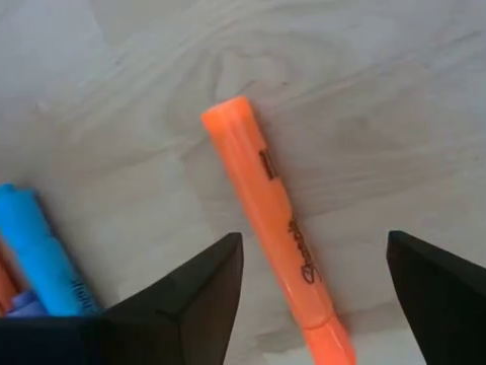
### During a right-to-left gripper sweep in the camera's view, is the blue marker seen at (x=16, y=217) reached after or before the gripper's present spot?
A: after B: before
A

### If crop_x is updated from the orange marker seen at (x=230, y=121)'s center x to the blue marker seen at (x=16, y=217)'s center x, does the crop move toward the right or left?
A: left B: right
A

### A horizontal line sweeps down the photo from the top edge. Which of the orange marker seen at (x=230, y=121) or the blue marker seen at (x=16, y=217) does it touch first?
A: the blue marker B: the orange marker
B

